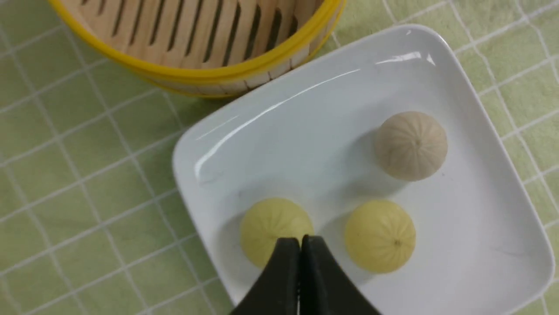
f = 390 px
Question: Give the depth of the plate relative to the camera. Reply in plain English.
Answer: 12.6in, roughly.

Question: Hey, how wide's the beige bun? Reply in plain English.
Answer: Maybe 2.1in.

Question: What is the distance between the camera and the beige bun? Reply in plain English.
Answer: Maybe 11.0in.

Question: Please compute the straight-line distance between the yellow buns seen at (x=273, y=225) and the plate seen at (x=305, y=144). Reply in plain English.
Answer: About 2.9in.

